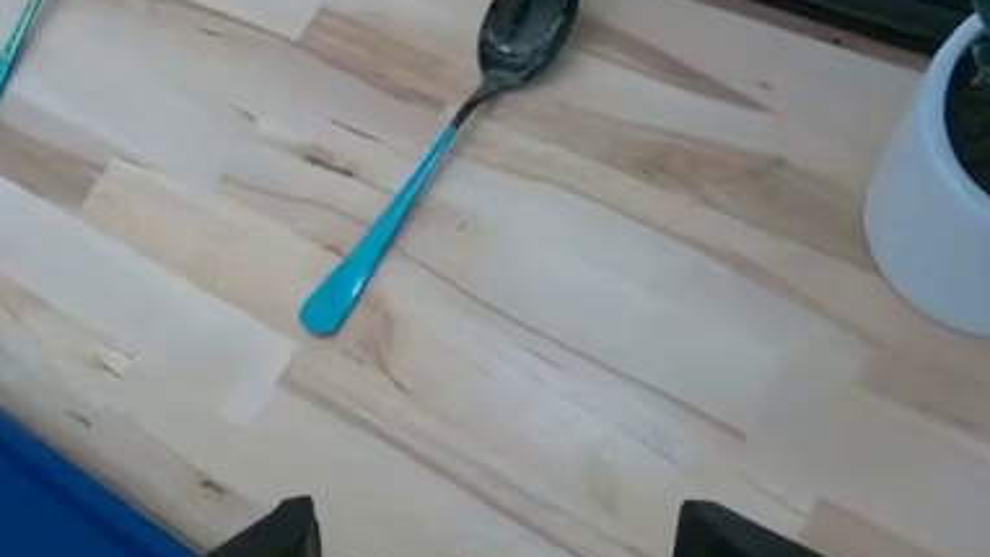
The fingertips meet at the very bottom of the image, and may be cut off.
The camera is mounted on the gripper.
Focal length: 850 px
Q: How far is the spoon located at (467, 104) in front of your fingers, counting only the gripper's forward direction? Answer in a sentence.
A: Ignoring sideways offset, the spoon located at (467, 104) is ahead of the fingertips along the gripper's axis by 31.4 centimetres.
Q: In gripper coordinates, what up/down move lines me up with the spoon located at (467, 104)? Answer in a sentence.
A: The gripper's vertical error to the spoon located at (467, 104), expressed in its own frame, is 4.7 centimetres up.
